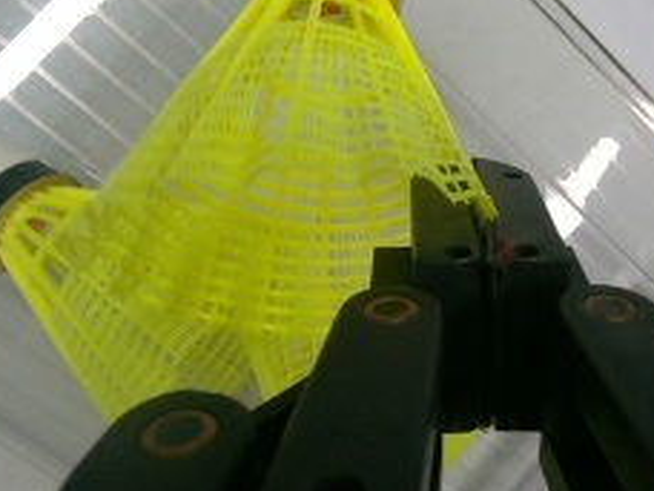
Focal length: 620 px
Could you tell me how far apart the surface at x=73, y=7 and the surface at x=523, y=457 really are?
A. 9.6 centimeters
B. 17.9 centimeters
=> B
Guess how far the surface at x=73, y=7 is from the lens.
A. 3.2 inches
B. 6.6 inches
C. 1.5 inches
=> B
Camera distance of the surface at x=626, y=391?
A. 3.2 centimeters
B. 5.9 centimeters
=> B
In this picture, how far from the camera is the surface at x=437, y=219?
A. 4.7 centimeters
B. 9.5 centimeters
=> B
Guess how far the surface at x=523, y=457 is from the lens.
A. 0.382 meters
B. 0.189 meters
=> B
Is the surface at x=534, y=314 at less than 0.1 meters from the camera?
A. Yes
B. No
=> A
